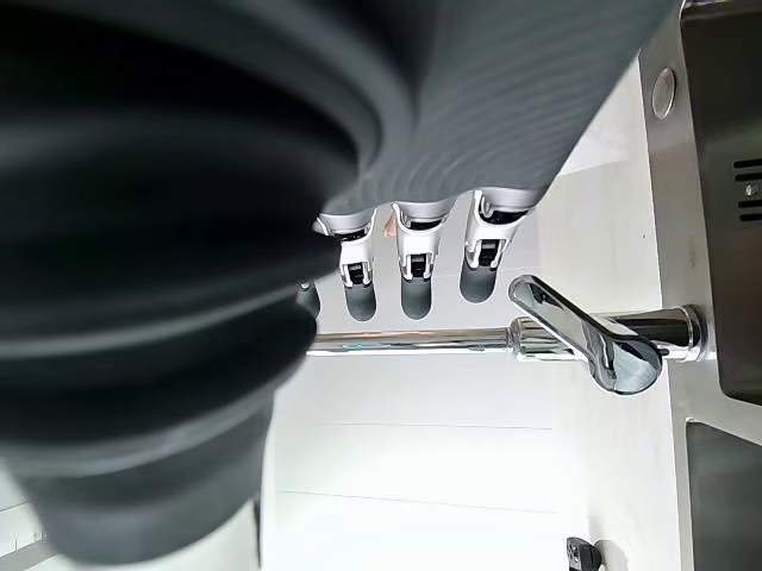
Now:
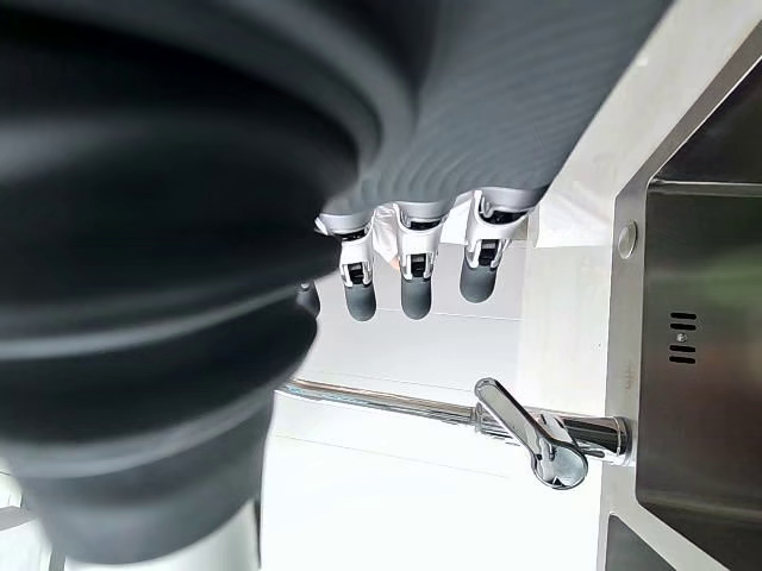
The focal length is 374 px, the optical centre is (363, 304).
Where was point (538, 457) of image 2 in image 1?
[594, 363]
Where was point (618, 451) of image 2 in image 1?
[690, 343]
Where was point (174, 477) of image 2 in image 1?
on the gripper
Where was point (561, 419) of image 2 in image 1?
[613, 319]
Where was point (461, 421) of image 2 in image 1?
[495, 345]
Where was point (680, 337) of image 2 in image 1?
[749, 190]
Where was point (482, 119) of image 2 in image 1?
moved
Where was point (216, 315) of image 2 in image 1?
on the gripper
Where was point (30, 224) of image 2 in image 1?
on the gripper
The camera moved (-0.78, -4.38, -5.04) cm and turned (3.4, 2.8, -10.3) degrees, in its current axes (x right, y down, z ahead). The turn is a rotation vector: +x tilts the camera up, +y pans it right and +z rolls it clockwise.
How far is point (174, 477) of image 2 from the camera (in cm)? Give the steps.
In image 1: it moves with the camera, so can't triangulate
Depth ≈ 6.6 cm
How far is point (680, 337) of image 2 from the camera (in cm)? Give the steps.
In image 1: (749, 190)
Lens distortion: small
With the camera's turn undone = (749, 190) rotated by (-3.4, -2.8, 10.3) degrees = (721, 283)
Disparity in y = 283 − 337 = -54 px
Pixels from centre = 283 − 304 = -21 px
Depth = (focal length × move down − pixels from centre × move ahead) / disparity = (374 × (-4.38) − (-21) × (-5.04)) / (-54) = (-1638.12 − 105.84) / (-54) = -1743.96 / (-54) = 32.3 cm
